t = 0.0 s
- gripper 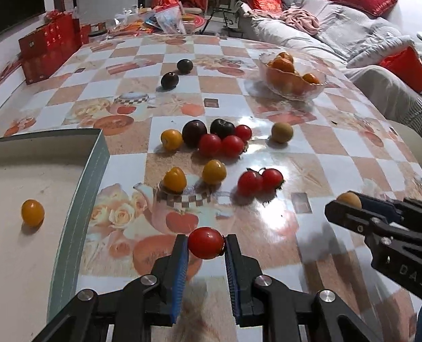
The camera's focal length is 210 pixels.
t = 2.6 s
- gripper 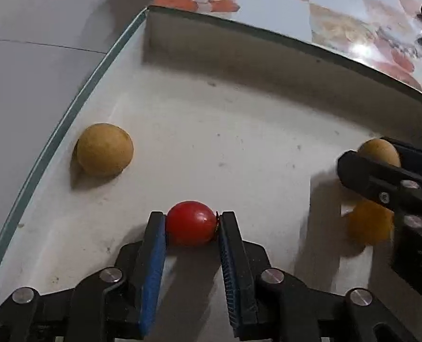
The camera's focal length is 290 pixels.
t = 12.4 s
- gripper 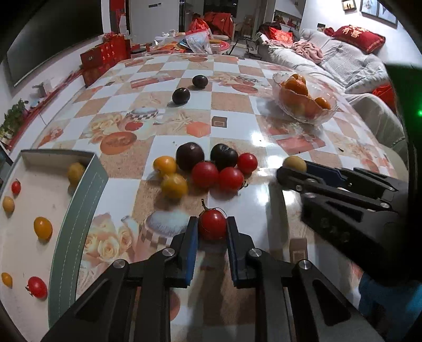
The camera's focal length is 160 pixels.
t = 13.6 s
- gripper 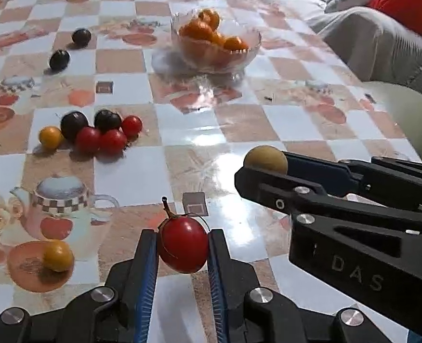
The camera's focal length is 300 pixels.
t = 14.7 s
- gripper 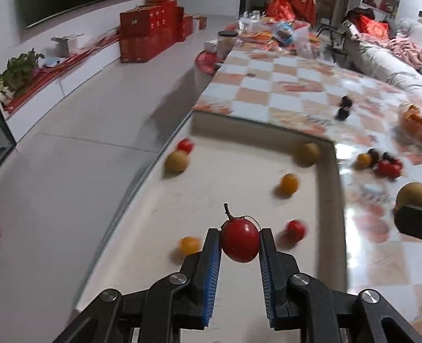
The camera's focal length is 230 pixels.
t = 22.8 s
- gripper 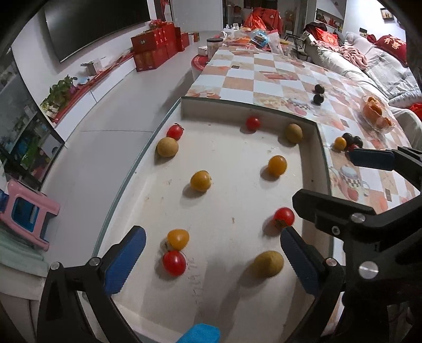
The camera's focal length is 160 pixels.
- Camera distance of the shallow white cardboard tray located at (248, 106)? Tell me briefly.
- About 20.9 cm.
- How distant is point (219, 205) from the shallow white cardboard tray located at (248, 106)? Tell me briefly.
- 14.1 cm
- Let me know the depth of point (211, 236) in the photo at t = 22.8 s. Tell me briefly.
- Roughly 15.1 cm.
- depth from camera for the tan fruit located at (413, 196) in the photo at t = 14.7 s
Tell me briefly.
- Somewhere near 9.6 cm.
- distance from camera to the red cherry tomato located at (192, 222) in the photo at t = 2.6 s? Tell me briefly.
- It's about 11.5 cm away.
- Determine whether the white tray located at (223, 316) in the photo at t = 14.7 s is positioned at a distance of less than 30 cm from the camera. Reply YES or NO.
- YES.
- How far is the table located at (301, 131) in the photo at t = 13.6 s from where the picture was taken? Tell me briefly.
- 34.8 cm from the camera.
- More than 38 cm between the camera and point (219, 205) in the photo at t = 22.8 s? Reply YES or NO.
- NO.
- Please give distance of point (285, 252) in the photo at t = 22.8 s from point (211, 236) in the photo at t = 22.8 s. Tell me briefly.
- About 7.7 cm.
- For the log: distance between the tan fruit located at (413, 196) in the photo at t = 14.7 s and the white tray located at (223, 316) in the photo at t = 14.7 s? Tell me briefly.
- Around 16.9 cm, point to point.
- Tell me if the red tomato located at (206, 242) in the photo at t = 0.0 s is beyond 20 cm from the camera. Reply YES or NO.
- NO.
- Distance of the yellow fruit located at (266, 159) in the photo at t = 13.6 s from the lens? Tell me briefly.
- I'd estimate 16.9 cm.
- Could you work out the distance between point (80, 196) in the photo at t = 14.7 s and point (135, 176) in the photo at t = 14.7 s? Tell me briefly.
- It's about 29.3 cm.
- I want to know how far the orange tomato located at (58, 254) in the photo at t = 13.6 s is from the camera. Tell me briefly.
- It's about 17.6 cm away.
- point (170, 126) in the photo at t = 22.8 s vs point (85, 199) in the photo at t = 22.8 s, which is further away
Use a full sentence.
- The farther one is point (85, 199) in the photo at t = 22.8 s.
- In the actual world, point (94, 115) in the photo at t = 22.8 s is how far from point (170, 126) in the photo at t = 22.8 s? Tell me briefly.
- It's about 162.8 cm.
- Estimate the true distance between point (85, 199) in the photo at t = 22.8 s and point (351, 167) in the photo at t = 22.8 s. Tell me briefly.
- roughly 121.1 cm
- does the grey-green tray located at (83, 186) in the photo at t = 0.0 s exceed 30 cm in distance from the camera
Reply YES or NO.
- NO.
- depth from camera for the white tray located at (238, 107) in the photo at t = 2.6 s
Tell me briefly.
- Maybe 16.3 cm.
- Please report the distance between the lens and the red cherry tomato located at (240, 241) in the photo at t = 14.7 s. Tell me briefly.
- Depth: 10.8 cm.
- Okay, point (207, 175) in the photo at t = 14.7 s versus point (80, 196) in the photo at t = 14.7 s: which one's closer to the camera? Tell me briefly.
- Point (207, 175) in the photo at t = 14.7 s is nearer.
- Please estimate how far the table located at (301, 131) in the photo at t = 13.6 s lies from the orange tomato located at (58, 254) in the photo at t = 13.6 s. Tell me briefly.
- Straight line: 29.3 cm.
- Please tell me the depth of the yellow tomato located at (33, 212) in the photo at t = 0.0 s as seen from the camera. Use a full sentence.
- The yellow tomato located at (33, 212) in the photo at t = 0.0 s sits about 12.6 cm away.
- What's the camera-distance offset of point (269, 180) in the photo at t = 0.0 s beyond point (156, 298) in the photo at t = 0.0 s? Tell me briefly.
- by 11.7 cm
